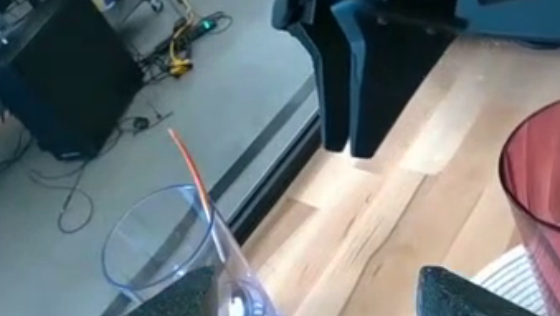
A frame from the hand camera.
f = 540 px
The real-world distance between the point at <299, 62> and the point at <240, 118> is approximately 0.39 m.
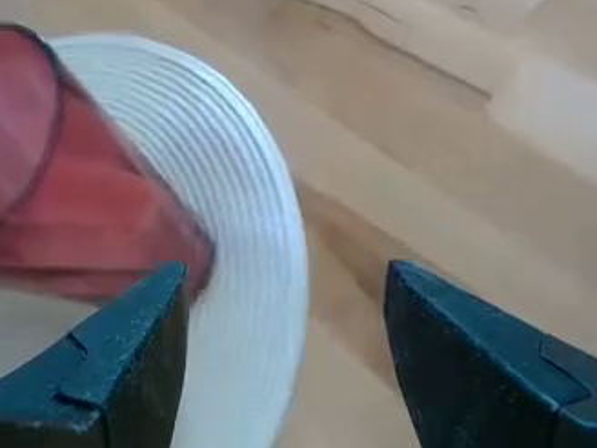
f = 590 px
The real-world distance between the point at <415, 195> and the point at <288, 215> is approximately 0.07 m.
